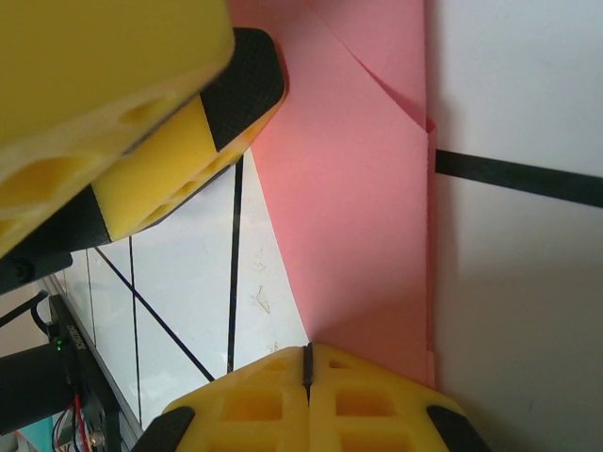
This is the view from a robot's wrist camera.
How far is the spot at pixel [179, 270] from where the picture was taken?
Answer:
15.6 centimetres or so.
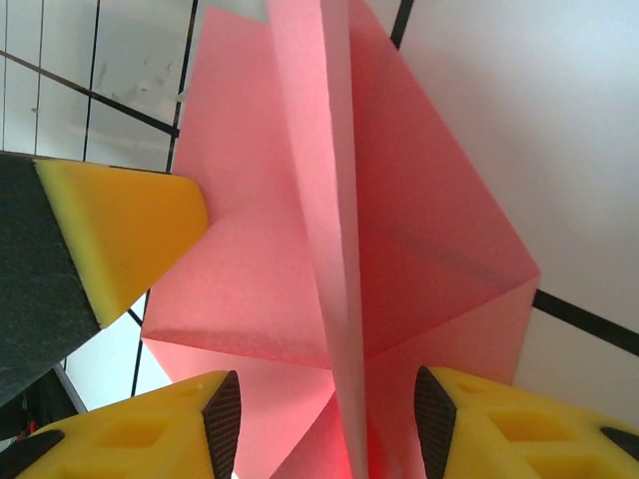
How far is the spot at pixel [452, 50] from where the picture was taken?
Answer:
9.2 centimetres or so.
